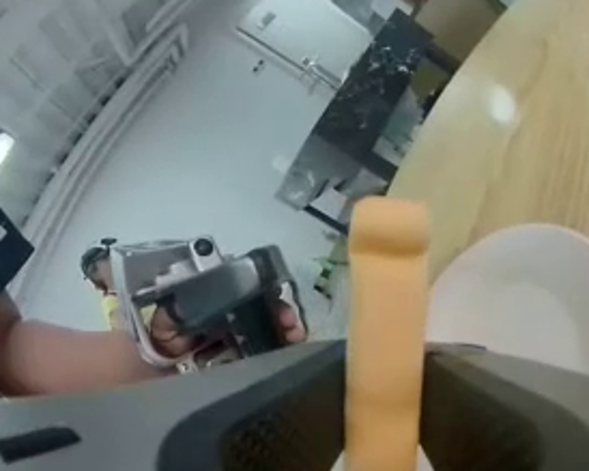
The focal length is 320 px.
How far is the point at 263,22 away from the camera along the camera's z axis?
122.20 inches

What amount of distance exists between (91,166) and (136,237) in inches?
31.39

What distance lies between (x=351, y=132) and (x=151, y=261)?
533 millimetres

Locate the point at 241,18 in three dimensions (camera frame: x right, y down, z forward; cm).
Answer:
(-67.6, -228.6, 308.8)

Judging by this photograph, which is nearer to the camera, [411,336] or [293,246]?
[411,336]

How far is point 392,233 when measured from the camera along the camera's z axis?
0.243 feet

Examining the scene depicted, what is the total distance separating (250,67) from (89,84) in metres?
1.531

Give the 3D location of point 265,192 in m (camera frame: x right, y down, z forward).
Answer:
(-0.286, -0.409, 3.167)

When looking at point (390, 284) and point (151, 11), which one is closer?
point (390, 284)

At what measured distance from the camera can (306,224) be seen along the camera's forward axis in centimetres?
319.5

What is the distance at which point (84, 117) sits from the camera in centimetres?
278.1

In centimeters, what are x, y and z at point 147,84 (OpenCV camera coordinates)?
(-148.7, -138.8, 293.9)

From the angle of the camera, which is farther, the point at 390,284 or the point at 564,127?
the point at 564,127

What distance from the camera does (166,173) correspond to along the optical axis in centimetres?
311.6

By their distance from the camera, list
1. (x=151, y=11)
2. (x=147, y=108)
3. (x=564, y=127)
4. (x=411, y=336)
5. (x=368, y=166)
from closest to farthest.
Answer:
(x=411, y=336) → (x=564, y=127) → (x=368, y=166) → (x=151, y=11) → (x=147, y=108)

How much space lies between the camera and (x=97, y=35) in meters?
2.135

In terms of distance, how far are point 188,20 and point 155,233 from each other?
2.106 meters

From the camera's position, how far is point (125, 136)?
3076 millimetres

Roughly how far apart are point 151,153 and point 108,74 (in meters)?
0.831

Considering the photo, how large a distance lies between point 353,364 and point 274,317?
0.146 metres

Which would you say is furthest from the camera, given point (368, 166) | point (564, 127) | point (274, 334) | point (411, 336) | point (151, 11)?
point (151, 11)

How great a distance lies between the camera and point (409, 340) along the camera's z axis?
0.075m

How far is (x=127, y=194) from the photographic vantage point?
310.4cm
